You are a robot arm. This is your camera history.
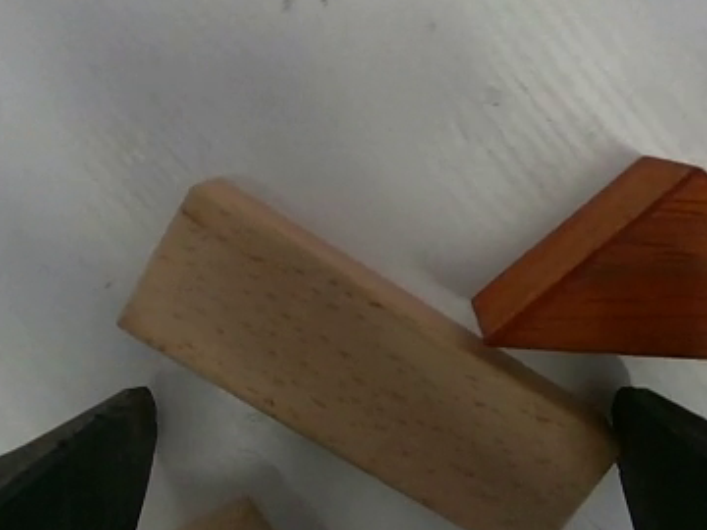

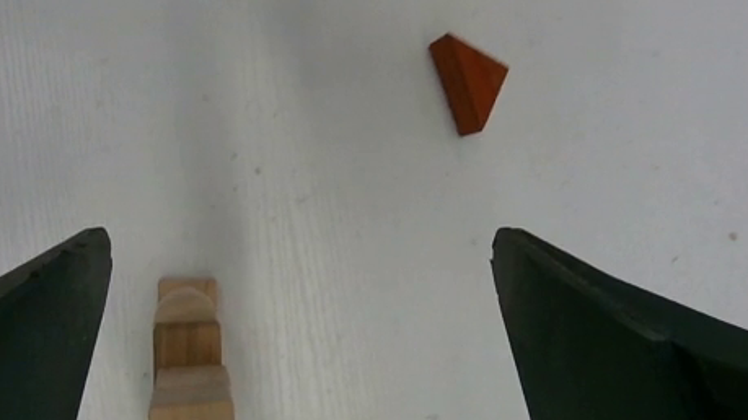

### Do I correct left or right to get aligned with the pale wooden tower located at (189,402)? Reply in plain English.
Left for the pale wooden tower located at (189,402).

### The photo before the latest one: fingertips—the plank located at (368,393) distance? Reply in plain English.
The fingertips are 1.7 cm from the plank located at (368,393).

